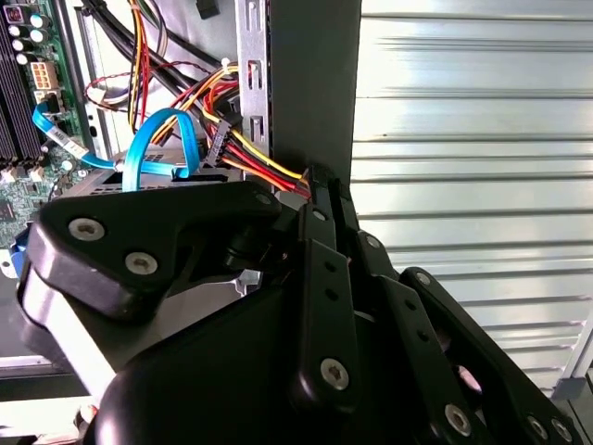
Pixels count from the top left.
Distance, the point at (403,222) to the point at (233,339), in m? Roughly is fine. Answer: 0.34 meters
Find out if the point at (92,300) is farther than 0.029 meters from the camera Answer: yes
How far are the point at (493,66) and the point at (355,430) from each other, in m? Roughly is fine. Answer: 0.35 meters
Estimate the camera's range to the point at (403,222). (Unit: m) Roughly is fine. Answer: 0.38 meters
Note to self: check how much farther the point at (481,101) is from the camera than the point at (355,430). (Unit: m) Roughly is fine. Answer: 0.27 meters
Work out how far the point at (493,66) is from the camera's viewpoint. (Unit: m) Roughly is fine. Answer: 0.32 meters
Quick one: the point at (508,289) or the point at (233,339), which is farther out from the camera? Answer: the point at (508,289)
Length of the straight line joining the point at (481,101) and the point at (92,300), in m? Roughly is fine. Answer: 0.36 meters
